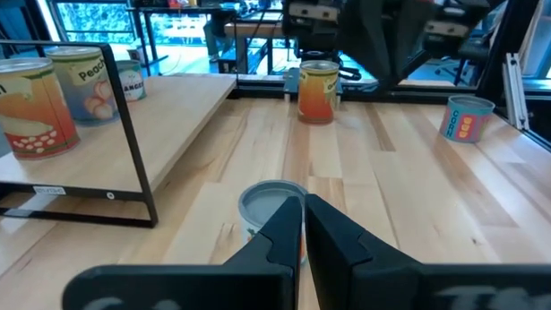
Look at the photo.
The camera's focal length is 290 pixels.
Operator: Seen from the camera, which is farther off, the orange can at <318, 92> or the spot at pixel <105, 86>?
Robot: the orange can at <318, 92>
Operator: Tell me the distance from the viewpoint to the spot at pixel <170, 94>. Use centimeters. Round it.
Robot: 53 cm
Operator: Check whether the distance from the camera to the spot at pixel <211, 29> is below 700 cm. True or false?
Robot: true
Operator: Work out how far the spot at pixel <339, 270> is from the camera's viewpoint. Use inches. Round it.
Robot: 3 in
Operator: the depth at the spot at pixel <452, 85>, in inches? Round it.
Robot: 26 in
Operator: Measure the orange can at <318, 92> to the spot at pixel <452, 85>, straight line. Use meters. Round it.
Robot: 0.39 m
